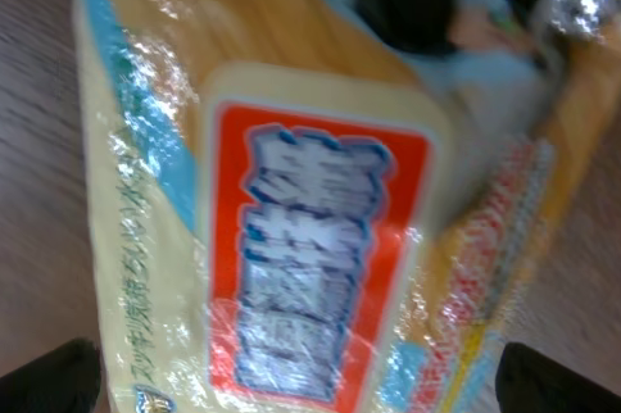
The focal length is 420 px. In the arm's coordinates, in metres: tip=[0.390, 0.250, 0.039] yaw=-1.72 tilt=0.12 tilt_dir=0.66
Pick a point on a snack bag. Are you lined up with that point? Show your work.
Snack bag: at (323, 210)
Going straight down, the gripper lands at: (300, 331)
Gap right in the picture ≈ 0.006 m
Gap up in the picture ≈ 0.035 m
Picture right, in the arm's axes = (cos(yaw), sin(yaw)) = (cos(-1.72), sin(-1.72)) = (-0.149, -0.989)
Picture up, in the arm's axes = (-sin(yaw), cos(yaw)) = (0.989, -0.149)
Move = gap right · picture right + gap up · picture up = 0.006 · (-0.149, -0.989) + 0.035 · (0.989, -0.149) = (0.034, -0.011) m
New position = tip + move = (0.390, 0.250) + (0.034, -0.011) = (0.424, 0.239) m
Length of the move = √(0.034² + (-0.011)²) = 0.036 m
Lined up (within 0.02 m)? 0.036 ≥ 0.02, so no
